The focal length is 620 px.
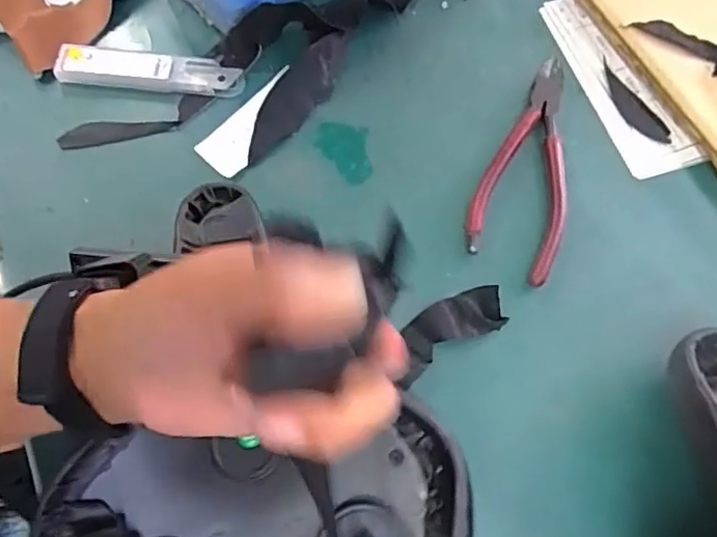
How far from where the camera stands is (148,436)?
0.920ft

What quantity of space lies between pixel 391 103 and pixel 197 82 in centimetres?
13.2

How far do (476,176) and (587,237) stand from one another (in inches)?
3.04

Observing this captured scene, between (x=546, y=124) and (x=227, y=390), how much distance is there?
29.5 cm

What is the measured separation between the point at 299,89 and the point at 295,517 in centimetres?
26.9

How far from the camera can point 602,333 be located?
363 millimetres

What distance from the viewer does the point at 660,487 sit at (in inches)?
12.80

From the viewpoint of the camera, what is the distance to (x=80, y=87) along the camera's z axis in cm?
40.9

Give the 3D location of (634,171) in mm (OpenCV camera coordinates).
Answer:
(176, -62, 409)

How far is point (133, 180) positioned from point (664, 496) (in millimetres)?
353

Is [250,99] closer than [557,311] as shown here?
No

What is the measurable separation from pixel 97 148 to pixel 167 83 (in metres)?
0.065

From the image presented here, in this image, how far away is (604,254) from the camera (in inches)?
15.16

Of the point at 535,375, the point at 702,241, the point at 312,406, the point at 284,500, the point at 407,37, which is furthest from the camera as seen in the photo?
the point at 407,37

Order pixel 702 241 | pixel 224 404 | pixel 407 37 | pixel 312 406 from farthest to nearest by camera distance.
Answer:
pixel 407 37 > pixel 702 241 > pixel 224 404 > pixel 312 406

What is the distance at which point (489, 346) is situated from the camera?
1.173 ft

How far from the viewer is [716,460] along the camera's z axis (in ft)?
1.031

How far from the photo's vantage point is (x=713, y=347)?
0.332 m

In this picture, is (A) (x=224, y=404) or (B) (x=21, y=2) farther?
(B) (x=21, y=2)

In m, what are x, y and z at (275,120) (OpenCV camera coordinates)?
(-0.056, -0.099, 0.407)

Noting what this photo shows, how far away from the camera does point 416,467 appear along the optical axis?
11.04 inches

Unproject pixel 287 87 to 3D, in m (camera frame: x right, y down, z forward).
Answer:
(-0.048, -0.122, 0.412)

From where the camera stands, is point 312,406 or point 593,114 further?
point 593,114
